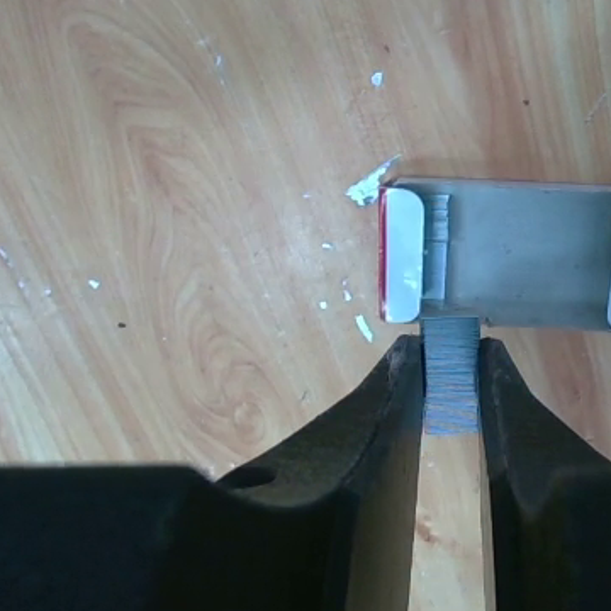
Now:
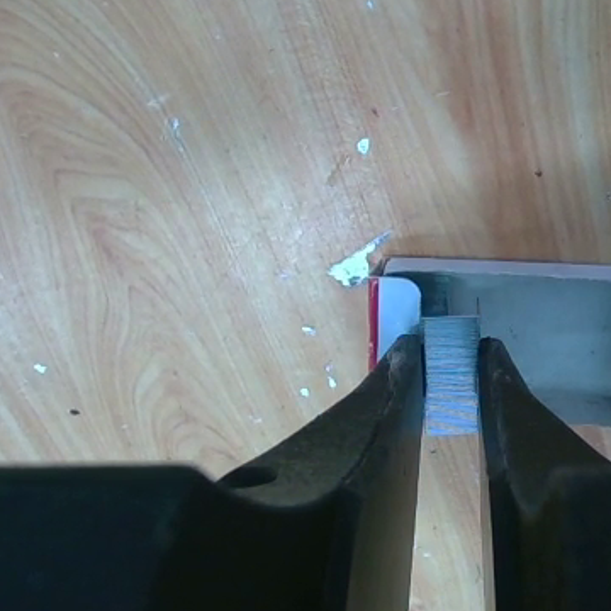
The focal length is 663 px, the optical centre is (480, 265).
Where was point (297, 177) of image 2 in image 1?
[320, 107]
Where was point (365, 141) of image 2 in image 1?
[379, 75]
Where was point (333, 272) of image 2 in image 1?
[350, 192]
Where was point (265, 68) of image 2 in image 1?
[295, 11]
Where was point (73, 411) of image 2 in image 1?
[121, 324]
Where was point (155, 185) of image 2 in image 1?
[199, 115]
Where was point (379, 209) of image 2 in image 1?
[390, 135]
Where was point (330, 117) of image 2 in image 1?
[348, 54]
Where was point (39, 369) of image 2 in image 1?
[93, 284]
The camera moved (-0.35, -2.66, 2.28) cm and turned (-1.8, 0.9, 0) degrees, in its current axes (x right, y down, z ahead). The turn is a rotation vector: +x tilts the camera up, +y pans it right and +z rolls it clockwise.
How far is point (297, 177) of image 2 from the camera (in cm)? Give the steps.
Same point in image 1: (320, 107)
Lens distortion: small
Without the rotation = (320, 107) rotated by (1.8, -0.9, 0) degrees = (308, 84)
Disparity in y = 84 - 177 = -93 px
Pixels from centre = 84 - 265 = -181 px
Depth = (focal length · move down - pixels from centre · move ahead) / disparity = (663 · (-2.66) - (-181) · 2.28) / (-93) = (-1763.58 - (-412.68)) / (-93) = -1350.9 / (-93) = 14.5 cm
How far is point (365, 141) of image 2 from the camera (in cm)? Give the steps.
Same point in image 1: (379, 75)
Lens distortion: small
Without the rotation = (379, 75) rotated by (1.8, -0.9, 0) degrees = (367, 52)
Disparity in y = 52 - 141 = -89 px
Pixels from centre = 52 - 265 = -213 px
Depth = (focal length · move down - pixels from centre · move ahead) / disparity = (663 · (-2.66) - (-213) · 2.28) / (-89) = (-1763.58 - (-485.64)) / (-89) = -1277.94 / (-89) = 14.4 cm
